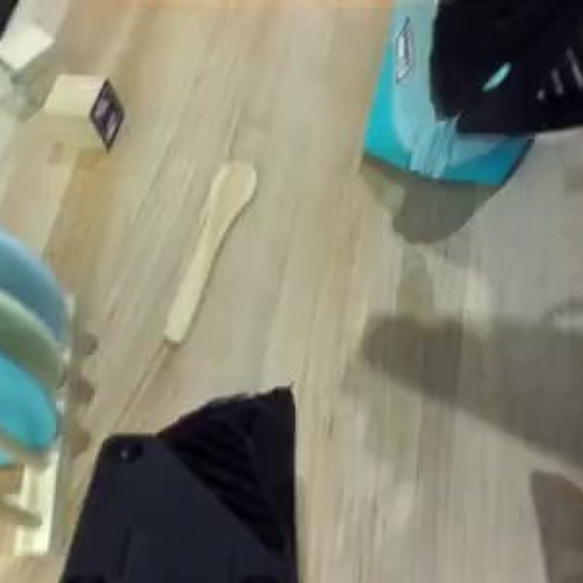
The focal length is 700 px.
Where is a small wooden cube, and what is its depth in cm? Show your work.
Location: (82, 116)
Edge pixels: (65, 143), (104, 79)
Apparent size = √((104 - 65)² + (143 - 79)²) = 75 px
True size ≈ 4.4 cm
Distance from the camera = focal length · true size / apparent size = 700 · 4.4 / 75 = 41.1 cm
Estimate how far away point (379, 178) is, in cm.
37.8
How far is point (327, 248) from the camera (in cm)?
36.3
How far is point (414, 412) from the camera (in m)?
0.319
